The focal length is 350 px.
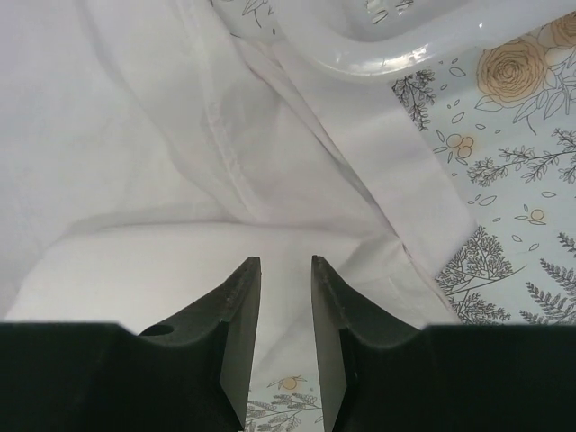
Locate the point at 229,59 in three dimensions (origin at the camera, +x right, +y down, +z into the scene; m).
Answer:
(-0.040, -0.109, 0.239)

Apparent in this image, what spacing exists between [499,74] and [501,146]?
44 mm

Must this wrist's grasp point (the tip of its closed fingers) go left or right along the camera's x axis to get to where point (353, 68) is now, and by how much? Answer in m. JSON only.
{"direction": "right", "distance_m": 0.026}

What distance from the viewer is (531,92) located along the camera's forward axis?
214 millimetres

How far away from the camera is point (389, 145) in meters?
0.230

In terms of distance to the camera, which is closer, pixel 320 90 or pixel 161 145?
pixel 320 90

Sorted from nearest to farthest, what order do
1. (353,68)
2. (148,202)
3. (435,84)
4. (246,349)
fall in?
(246,349) < (353,68) < (435,84) < (148,202)

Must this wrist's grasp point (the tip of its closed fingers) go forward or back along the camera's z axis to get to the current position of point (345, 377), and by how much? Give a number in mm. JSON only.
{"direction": "back", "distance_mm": 87}

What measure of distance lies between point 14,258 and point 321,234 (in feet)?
0.862

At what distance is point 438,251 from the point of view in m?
0.241

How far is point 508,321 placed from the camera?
0.242m

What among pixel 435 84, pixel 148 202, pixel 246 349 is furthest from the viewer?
pixel 148 202

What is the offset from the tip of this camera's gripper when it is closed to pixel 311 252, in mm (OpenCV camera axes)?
(18, 4, 103)

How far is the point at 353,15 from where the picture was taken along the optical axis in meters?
0.222

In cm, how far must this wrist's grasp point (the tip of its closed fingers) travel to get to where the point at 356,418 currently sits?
8.7

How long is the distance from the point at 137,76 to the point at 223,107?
6.8cm

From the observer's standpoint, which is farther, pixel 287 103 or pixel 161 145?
pixel 161 145

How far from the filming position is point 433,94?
0.223 m

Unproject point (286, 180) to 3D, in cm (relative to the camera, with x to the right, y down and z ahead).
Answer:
(-0.1, -2.8, 24.9)

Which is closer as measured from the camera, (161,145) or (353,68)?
(353,68)

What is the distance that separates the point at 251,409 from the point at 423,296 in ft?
0.548

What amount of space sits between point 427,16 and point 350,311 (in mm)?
207

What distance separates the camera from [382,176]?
23.6 cm

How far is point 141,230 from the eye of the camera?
271 millimetres

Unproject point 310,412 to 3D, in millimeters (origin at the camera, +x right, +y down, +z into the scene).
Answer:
(18, 154, 281)

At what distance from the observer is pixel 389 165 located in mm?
233

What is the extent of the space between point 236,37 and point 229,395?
22.8 cm
